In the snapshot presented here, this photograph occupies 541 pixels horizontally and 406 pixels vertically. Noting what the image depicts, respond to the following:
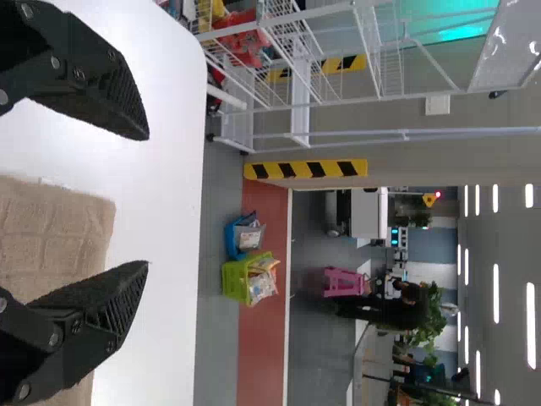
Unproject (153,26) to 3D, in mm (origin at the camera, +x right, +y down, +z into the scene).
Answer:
(-127, -189, 359)

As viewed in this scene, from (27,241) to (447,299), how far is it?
14.30 metres

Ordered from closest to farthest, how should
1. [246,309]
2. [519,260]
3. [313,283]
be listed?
[246,309], [313,283], [519,260]

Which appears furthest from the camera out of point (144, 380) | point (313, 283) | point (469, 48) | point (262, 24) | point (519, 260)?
point (519, 260)

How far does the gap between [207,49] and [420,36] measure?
3.974 feet

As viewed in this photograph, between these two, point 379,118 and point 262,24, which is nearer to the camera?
point 262,24

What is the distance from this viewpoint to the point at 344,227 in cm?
413.9

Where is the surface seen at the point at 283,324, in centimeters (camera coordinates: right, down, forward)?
(12.0, 109.1, 290.0)

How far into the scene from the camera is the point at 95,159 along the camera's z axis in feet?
0.98

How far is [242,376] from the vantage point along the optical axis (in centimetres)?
220.6

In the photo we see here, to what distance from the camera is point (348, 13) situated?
184.5 cm

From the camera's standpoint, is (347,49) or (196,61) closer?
(196,61)

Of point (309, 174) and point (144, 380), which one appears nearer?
point (144, 380)

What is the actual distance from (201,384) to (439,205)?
12.82m

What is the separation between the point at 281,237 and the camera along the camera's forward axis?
9.357 feet

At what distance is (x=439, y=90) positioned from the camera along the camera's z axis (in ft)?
5.73

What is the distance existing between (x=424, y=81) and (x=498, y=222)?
6.63 m

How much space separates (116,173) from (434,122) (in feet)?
5.91

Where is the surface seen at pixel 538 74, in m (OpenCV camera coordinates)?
(1.246, -0.583, 1.524)

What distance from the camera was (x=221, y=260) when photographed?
6.474 feet

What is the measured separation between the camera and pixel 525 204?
5.32 meters

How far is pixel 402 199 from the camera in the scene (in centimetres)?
1311.4

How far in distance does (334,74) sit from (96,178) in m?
1.93
